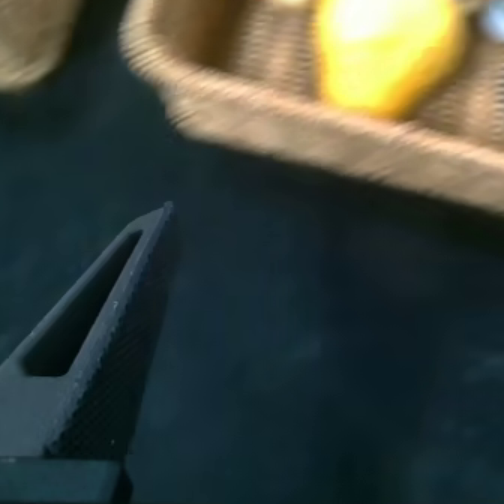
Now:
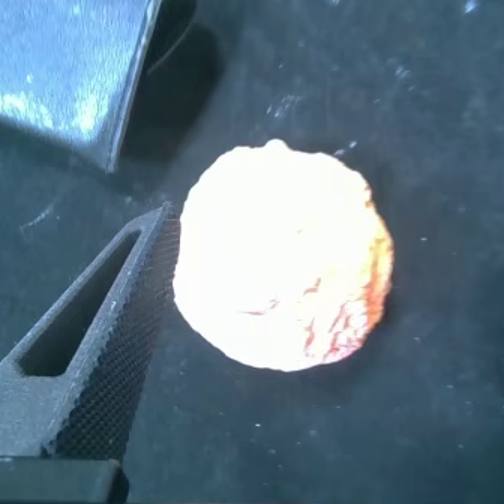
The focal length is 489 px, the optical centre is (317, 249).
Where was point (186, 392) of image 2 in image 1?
out of view
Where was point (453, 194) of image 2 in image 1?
hidden
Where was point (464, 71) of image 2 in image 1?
hidden
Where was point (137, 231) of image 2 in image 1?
on the gripper
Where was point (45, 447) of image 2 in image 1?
on the gripper
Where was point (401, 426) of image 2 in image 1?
out of view
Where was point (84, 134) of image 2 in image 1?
out of view
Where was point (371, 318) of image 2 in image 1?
hidden
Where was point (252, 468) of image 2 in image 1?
out of view
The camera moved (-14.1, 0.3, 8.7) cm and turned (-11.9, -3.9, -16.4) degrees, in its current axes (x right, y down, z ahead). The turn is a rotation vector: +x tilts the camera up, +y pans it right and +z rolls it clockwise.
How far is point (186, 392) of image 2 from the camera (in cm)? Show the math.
In image 1: out of view, so can't triangulate
Depth by eye ≈ 19.7 cm
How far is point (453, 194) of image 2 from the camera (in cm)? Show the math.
In image 1: hidden, so can't triangulate
Depth by eye ≈ 18.6 cm
